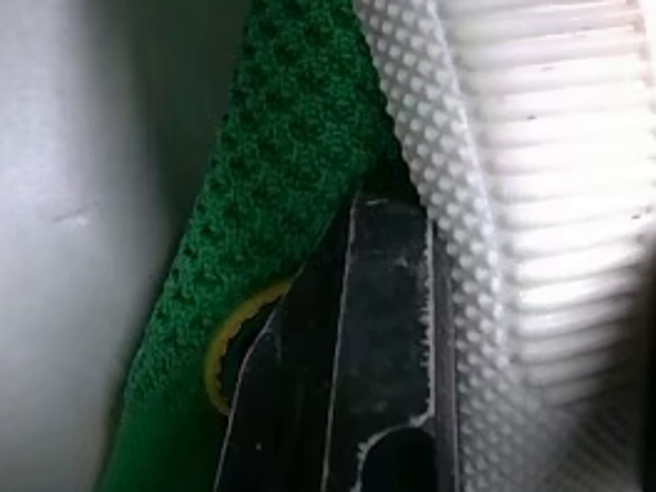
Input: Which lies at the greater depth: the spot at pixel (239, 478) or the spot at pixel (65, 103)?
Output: the spot at pixel (65, 103)
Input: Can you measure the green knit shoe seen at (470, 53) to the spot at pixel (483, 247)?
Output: approx. 0.015 metres
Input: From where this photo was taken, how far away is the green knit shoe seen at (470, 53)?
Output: approx. 0.071 metres
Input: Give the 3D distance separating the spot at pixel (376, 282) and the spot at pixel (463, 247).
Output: approx. 0.009 metres
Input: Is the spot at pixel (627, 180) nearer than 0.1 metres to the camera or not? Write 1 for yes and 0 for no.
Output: 1
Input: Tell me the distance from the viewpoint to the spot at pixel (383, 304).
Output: approx. 0.068 metres
